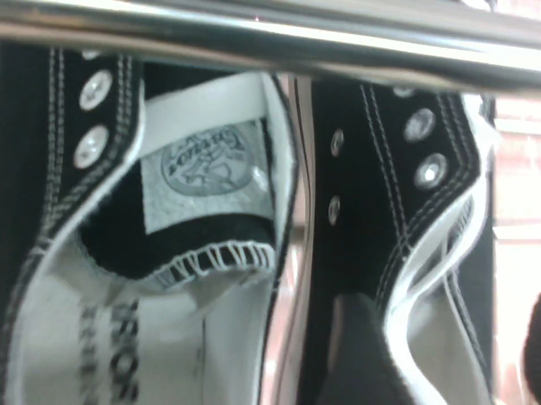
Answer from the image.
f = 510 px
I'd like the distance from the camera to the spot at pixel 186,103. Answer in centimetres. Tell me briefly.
13.1 cm, roughly.

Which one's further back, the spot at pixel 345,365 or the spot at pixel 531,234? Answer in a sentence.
The spot at pixel 531,234 is the more distant one.

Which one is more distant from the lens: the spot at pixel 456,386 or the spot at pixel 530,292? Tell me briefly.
the spot at pixel 530,292

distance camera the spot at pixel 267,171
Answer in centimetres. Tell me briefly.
Around 13.5 cm.

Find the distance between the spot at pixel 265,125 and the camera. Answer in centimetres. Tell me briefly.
13.8 cm from the camera.

